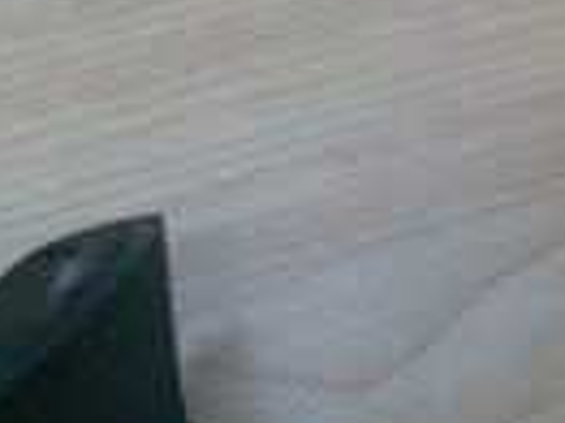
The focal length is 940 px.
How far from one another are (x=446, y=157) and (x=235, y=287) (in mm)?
29

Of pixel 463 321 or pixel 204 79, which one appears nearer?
pixel 463 321

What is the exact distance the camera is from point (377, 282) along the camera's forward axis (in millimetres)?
107

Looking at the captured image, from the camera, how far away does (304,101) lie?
121 millimetres

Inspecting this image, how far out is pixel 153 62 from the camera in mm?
128

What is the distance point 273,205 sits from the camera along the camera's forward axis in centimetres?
11.4

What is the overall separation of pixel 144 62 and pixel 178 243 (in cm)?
2.7

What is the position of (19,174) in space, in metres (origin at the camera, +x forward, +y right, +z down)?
(0.123, -0.031, -0.004)

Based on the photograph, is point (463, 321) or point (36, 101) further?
point (36, 101)

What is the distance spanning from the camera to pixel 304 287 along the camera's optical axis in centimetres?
10.9

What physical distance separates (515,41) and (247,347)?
52 mm

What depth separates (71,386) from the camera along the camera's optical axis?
7.5 cm

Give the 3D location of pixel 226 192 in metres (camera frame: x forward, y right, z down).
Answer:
(0.116, -0.006, -0.002)

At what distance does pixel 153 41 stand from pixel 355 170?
34mm

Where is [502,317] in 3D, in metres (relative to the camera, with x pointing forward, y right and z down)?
(0.102, 0.025, 0.012)

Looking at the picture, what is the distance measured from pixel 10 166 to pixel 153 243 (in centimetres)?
4.3

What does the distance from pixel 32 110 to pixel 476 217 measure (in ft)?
0.191

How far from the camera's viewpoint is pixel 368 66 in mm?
122

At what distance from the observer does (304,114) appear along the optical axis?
120 mm

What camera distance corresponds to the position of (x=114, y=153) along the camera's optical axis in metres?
0.122

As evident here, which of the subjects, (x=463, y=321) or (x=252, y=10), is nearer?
(x=463, y=321)
